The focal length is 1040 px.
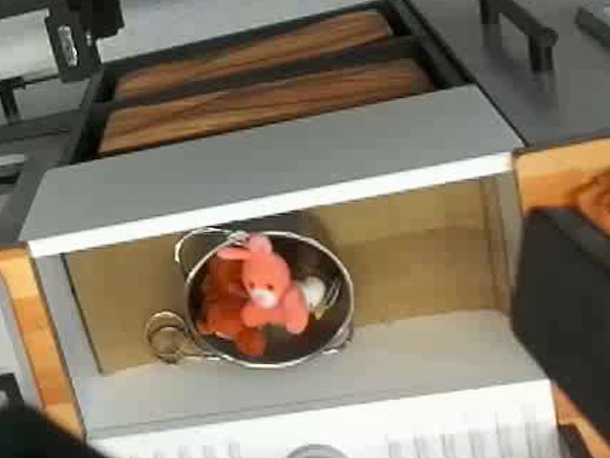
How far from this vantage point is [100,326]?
2.748ft

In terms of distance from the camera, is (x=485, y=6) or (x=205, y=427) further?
(x=485, y=6)

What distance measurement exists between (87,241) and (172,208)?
0.07m

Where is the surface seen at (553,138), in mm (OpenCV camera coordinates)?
(158, -61, 736)

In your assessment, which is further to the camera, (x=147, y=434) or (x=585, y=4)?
(x=585, y=4)

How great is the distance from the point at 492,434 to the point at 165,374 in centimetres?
24.6

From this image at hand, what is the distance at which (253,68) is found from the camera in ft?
3.58

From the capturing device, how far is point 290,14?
1.25 meters

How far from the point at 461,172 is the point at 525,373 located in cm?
15.6

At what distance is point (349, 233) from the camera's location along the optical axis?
2.707ft

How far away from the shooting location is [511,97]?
826mm

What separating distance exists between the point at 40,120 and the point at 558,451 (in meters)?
0.59

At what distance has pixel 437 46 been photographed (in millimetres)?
1000

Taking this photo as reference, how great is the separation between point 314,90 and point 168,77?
0.22 metres

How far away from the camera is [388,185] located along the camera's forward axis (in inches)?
28.95

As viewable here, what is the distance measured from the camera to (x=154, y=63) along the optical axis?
3.994 ft

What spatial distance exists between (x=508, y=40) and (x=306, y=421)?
39.4 cm

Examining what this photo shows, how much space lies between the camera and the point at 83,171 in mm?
864

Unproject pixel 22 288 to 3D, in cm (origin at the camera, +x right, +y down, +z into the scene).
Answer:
(-19.8, 4.3, 72.0)

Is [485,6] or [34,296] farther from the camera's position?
[485,6]

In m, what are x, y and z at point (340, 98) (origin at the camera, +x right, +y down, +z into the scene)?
(0.030, -0.115, 0.940)
